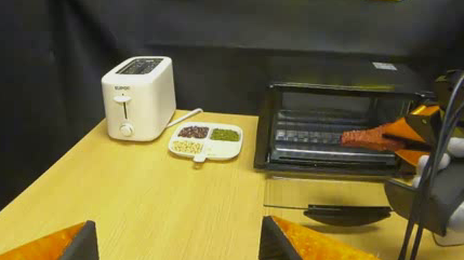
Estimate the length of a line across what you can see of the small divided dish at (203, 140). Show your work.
Actual size ≈ 14.9 cm
Opposite edges: (168, 142), (241, 142)
Apparent size = 241 - 168 = 73 px
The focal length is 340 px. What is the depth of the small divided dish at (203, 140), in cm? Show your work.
Distance = focal length × actual size / apparent size = 340 × 14.9 / 73 = 69.4 cm
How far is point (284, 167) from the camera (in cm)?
57.9
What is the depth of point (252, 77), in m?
0.879
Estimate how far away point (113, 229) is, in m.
0.451
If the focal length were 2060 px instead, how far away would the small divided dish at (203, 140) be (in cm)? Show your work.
Distance = focal length × actual size / apparent size = 2060 × 14.9 / 73 = 420.5 cm
